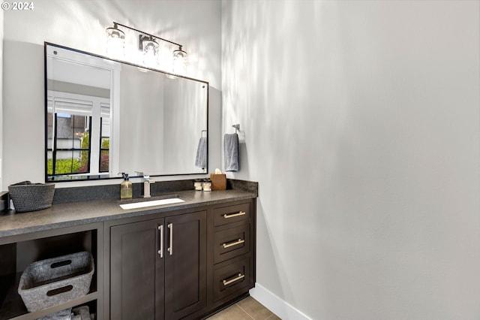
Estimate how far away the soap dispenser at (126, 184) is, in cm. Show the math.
Endpoints: (126, 173), (126, 199)
Actual size ≈ 21.0 cm
Apparent size = 199 − 173 = 26 px
Focal length ≈ 230 px
Depth = focal length × actual size / apparent size = 230 × 21.0 / 26 = 185.8 cm
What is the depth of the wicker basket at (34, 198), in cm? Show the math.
Endpoints: (9, 196), (54, 191)
Actual size ≈ 27.6 cm
Apparent size = √((54 − 9)² + (196 − 191)²) = 45 px
Depth = focal length × actual size / apparent size = 230 × 27.6 / 45 = 141.1 cm
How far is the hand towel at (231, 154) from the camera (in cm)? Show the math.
Endpoints: (231, 133), (231, 171)
Actual size ≈ 37.2 cm
Apparent size = 171 − 133 = 38 px
Depth = focal length × actual size / apparent size = 230 × 37.2 / 38 = 225.2 cm
